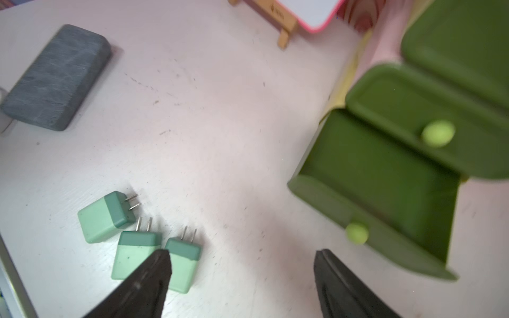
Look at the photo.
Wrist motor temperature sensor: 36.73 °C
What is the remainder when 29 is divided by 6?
The remainder when 29 is divided by 6 is 5.
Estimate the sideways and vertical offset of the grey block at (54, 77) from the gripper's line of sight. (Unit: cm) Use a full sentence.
Aiming the tool tip at the grey block at (54, 77) without moving forward requires 28.9 cm to the left and 7.1 cm up.
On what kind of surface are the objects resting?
The objects are resting on a plain, pale, light-coloured surface.
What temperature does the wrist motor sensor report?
The wrist motor sensor reports a temperature of 36.73 °C.
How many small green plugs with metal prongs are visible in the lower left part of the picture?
Three
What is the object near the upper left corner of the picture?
A dark grey rectangular block
